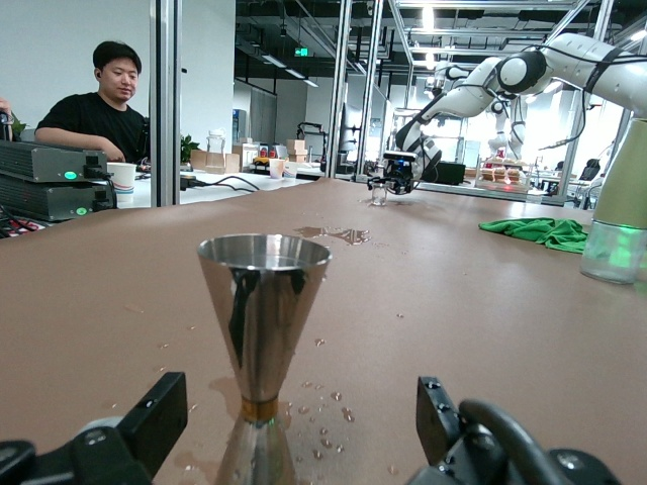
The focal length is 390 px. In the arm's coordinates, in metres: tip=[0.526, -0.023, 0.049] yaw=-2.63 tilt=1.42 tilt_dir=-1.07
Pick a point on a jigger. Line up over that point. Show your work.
Jigger: at (263, 323)
Going straight down, the gripper lands at: (301, 394)
Offset right in the image ≈ -0.013 m
Offset up in the image ≈ -0.028 m (as if seen from straight overhead; perspective puts the point's pixel above the landing spot)
Image right, in the arm's axes = (cos(yaw), sin(yaw)) = (cos(-2.63), sin(-2.63)) = (-0.872, -0.490)
Image up, in the arm's axes = (-sin(yaw), cos(yaw)) = (0.490, -0.872)
Move = offset right * image right + offset up * image up = -0.013 * (-0.872, -0.490) + (-0.028) * (0.490, -0.872) = (-0.002, 0.031) m
Target = tip + move = (0.526, -0.023) + (-0.002, 0.031) = (0.524, 0.008) m
Distance to move = sqrt((-0.002)^2 + 0.031^2) = 0.031 m
Lined up to begin with (within 0.02 m)? 0.031 >= 0.02, so no
